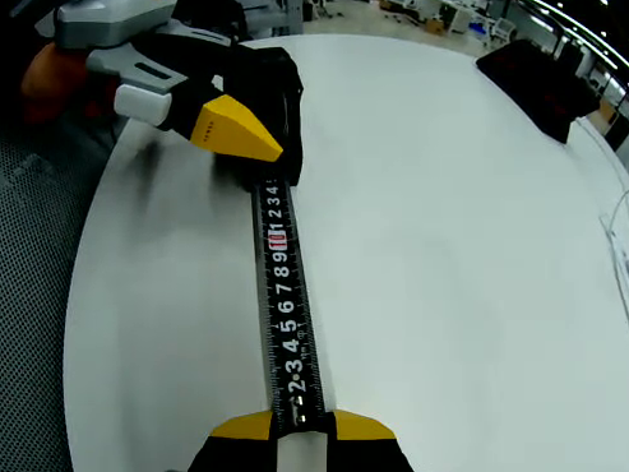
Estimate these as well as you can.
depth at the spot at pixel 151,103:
0.114 metres.
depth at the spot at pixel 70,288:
0.140 metres.
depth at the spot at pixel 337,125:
0.214 metres.
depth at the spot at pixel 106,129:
0.234 metres.
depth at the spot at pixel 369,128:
0.213 metres.
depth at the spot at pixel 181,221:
0.166 metres.
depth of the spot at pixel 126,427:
0.097 metres.
